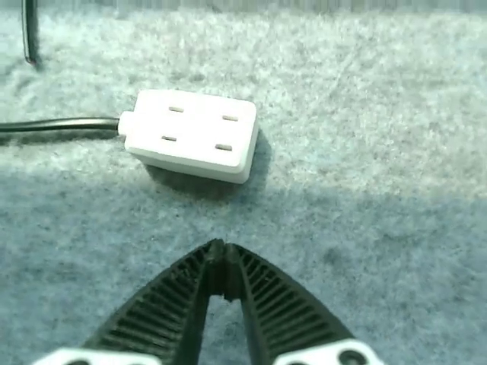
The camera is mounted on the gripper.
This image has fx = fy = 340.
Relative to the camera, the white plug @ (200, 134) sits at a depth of 13.2 cm.
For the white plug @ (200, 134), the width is 3.2 cm.
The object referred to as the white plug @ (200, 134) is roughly 5.9 cm long.
